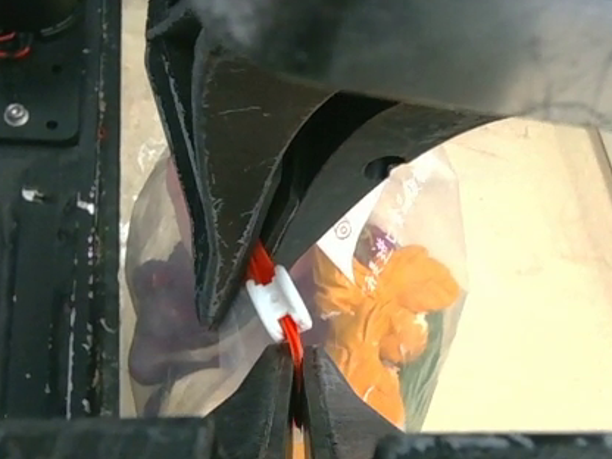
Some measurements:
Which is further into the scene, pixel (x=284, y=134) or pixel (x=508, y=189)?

Pixel (x=508, y=189)

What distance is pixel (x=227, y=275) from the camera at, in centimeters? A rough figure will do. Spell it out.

Fifteen centimetres

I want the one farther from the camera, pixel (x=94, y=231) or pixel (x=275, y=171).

Pixel (x=94, y=231)

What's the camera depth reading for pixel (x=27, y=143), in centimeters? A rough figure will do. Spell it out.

Thirty-seven centimetres

